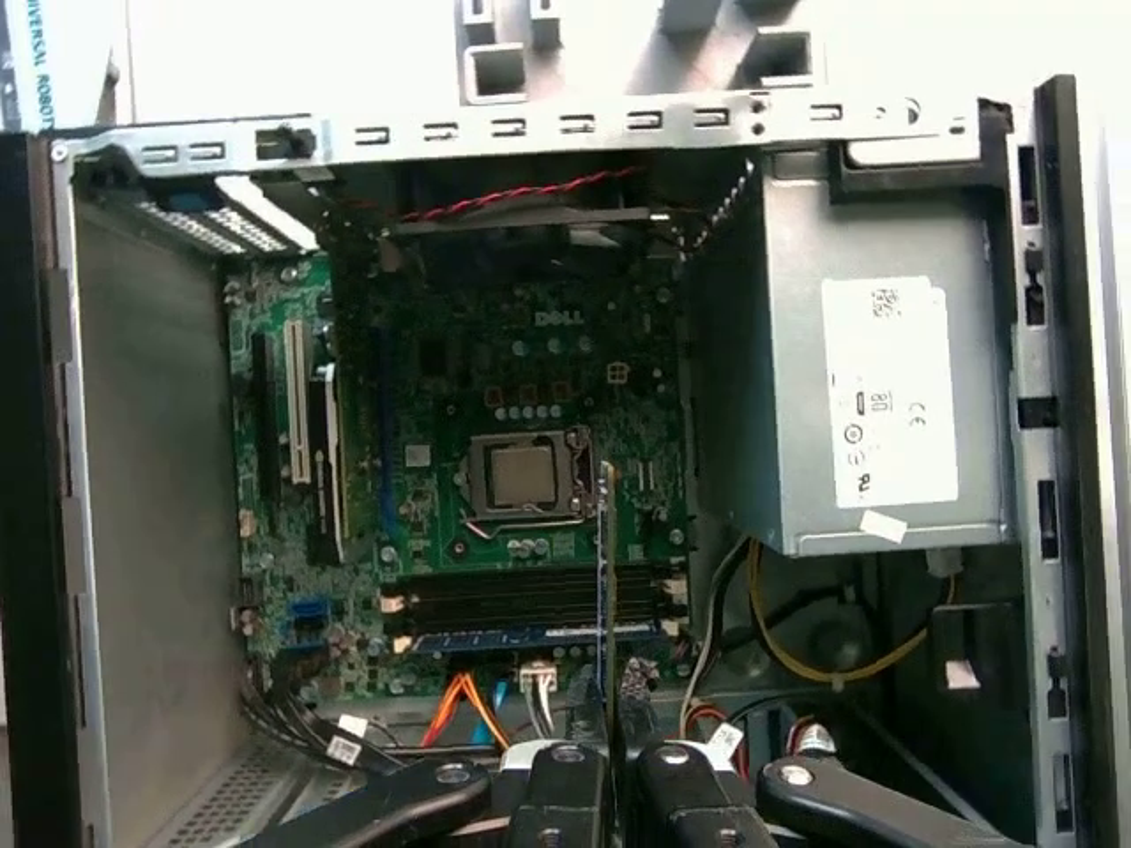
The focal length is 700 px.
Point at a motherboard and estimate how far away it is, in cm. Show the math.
Position in the image: (430, 424)
Endpoints: (238, 478), (685, 463)
Apparent size = sqrt((685 - 238)^2 + (478 - 463)^2) = 447 px
Physical size: about 24.3 cm
Depth = focal length * physical size / apparent size = 700 * 24.3 / 447 = 38.1 cm
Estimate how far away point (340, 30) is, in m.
0.392
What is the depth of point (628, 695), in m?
0.147
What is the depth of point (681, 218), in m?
0.333
